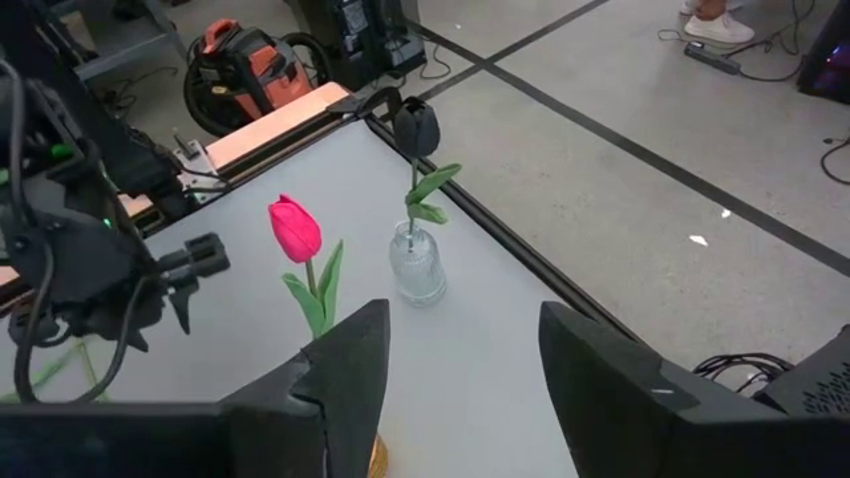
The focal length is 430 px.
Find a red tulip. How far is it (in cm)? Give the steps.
Pixel: (296, 230)
Opposite edges: (272, 204), (314, 254)
Size in the image = sqrt((314 - 272)^2 + (254 - 204)^2) = 65 px
Real size: about 4.4 cm
Depth = focal length * real size / size in the image = 430 * 4.4 / 65 = 29.1 cm
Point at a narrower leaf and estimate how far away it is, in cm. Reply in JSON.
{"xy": [429, 213], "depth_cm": 39.8}
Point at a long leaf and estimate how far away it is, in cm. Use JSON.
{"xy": [328, 280], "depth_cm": 31.2}
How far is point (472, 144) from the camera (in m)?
2.033
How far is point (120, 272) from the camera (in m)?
0.320
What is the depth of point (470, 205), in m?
0.644
